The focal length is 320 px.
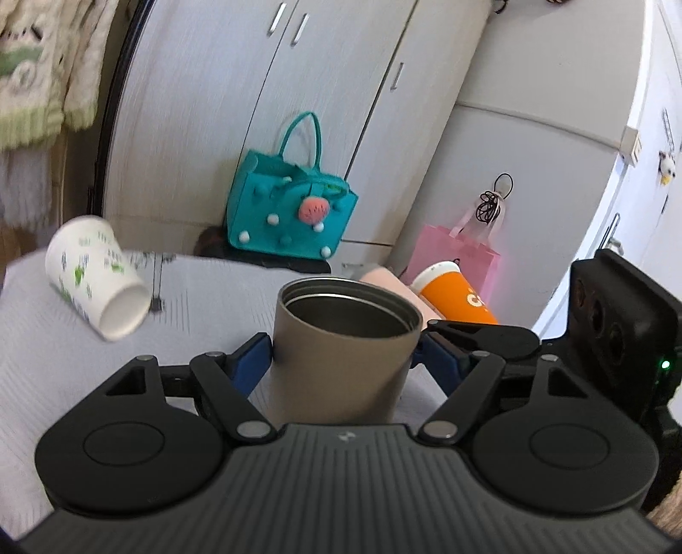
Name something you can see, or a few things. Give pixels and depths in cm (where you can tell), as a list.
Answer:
- teal handbag [290, 213]: 72.9 cm
- pink bag [456, 256]
- orange cup [456, 298]: 36.6 cm
- white cloth-covered table [85, 384]: 14.4 cm
- taupe metal cup [345, 354]: 12.8 cm

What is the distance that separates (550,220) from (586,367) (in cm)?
81.2

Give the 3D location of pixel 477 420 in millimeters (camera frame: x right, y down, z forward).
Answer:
(30, 36, 62)

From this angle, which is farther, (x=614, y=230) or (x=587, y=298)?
(x=614, y=230)

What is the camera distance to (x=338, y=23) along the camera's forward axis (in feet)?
2.286

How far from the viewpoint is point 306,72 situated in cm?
74.4

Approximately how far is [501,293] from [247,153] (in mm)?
836

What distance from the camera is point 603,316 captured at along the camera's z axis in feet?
0.353

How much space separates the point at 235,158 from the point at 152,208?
0.854ft

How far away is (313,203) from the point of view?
71.3 cm

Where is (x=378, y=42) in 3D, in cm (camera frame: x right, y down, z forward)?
(10.1, -66.4, 78.5)

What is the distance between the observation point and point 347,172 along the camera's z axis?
0.987 metres

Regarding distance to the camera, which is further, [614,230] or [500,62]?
[500,62]

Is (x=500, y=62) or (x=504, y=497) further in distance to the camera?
(x=500, y=62)

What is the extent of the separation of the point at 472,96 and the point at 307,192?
81.4cm

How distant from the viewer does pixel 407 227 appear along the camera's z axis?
127.1 centimetres

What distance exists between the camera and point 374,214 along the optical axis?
1148 mm

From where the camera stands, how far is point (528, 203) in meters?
0.832
